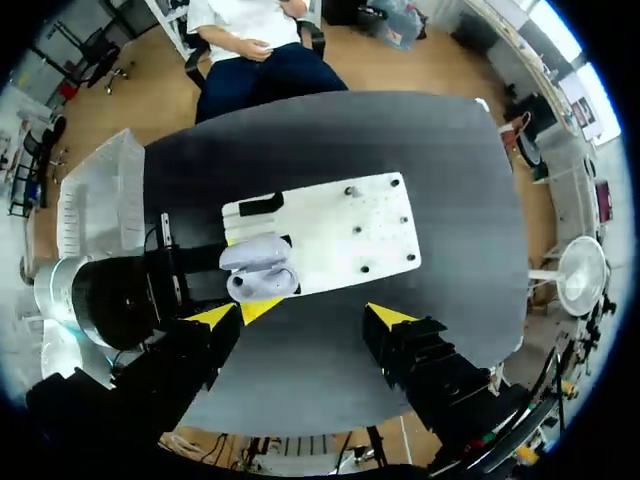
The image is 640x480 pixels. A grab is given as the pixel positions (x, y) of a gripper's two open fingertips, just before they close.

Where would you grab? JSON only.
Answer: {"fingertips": [[261, 194], [266, 221]]}

